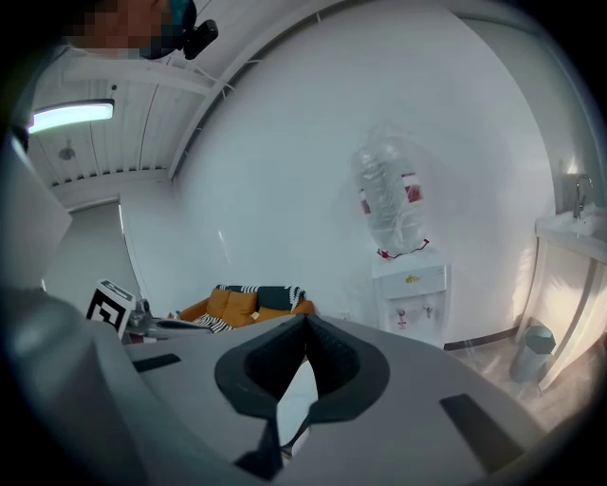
Depth reading at the spot at x=293, y=196, in feet? Tell me briefly.
Approximately 3.1 ft.
What depth would a depth sensor at the camera report for the spot at x=213, y=279, in feet? Tell me briefly.
I'd estimate 6.3 ft.
Check: the spot at x=221, y=248 nearer than 7 ft to camera? True or false?
true
